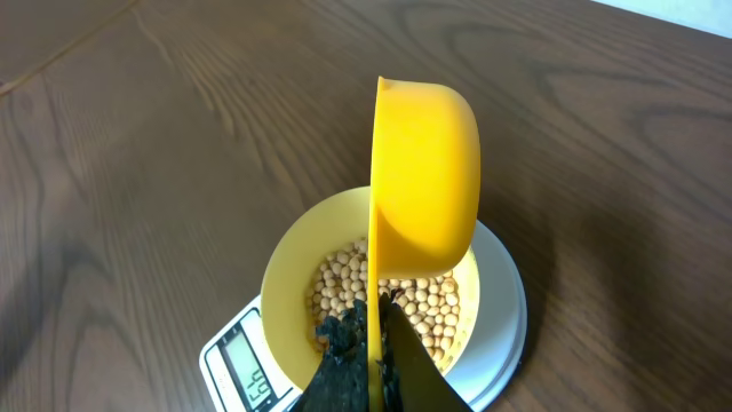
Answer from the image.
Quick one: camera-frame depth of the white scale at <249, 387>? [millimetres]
253 mm

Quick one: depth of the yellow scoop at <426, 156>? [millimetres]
101 mm

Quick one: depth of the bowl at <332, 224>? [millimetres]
238 mm

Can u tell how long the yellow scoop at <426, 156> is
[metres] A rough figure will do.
0.06 m

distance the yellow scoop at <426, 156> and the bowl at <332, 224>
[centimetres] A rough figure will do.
14 cm

